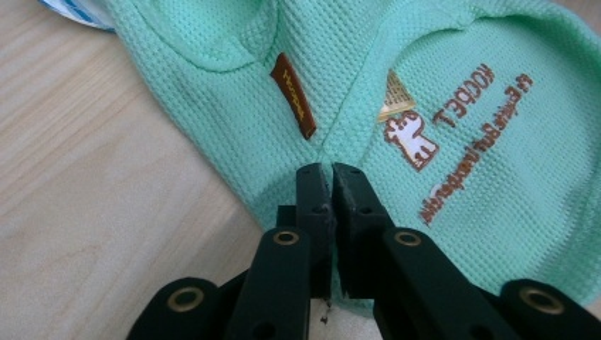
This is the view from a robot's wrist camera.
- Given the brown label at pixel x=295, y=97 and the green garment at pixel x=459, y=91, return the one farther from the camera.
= green garment
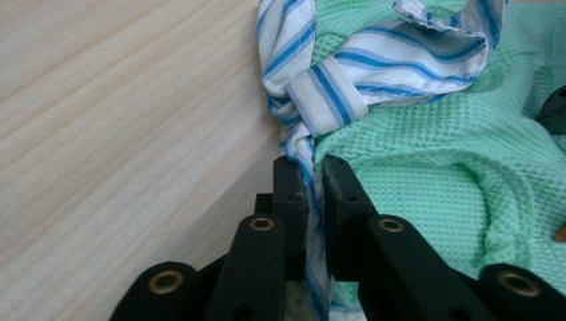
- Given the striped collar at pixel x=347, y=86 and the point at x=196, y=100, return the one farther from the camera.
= point at x=196, y=100
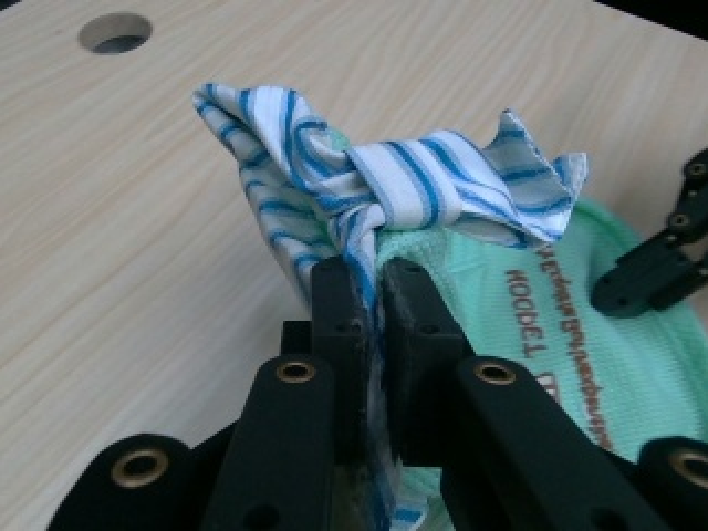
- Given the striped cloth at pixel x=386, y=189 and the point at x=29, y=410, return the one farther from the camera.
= point at x=29, y=410
